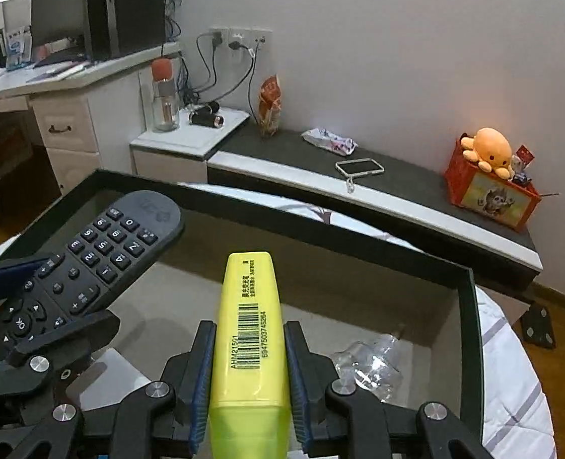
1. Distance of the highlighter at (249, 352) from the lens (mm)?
96 millimetres
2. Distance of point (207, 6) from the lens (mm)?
912 millimetres
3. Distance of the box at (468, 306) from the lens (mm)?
152 millimetres
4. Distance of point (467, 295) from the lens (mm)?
157 millimetres
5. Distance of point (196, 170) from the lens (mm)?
932 millimetres
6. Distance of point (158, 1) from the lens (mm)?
836 millimetres
